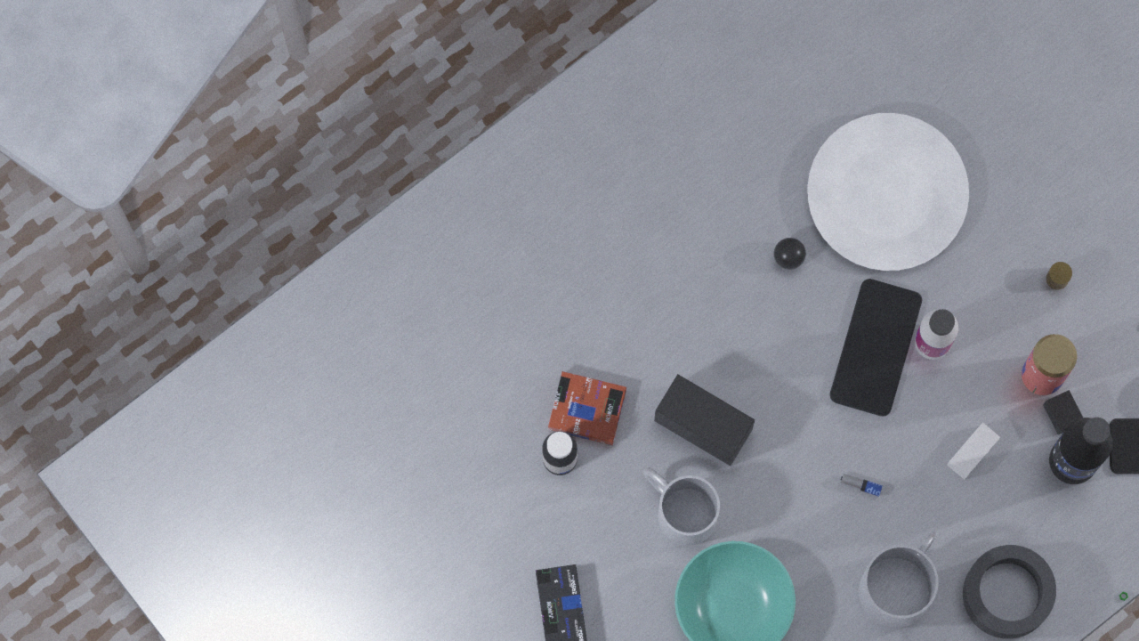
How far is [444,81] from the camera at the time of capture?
18.885 ft

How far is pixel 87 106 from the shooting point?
17.314ft

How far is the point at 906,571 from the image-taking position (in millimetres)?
4927

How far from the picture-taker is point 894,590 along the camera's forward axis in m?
4.922

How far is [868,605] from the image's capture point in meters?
4.865

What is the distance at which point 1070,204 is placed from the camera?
501.6 cm

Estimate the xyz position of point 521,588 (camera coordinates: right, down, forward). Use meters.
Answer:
(-0.058, 0.326, 4.928)

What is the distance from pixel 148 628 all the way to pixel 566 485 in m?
0.906

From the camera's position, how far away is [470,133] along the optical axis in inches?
226.06

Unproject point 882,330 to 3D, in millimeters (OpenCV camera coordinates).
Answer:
(384, 13, 4978)

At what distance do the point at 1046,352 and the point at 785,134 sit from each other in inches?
17.57

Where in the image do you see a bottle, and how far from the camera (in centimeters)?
[560, 453], 484.9 centimeters

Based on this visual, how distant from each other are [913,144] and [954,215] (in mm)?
103

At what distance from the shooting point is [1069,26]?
199.17 inches

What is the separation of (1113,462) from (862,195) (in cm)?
45.1

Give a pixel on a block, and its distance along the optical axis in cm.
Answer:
[704,419], 488.5 cm

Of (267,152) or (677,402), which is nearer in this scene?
(677,402)

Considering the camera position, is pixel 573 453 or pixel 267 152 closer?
pixel 573 453
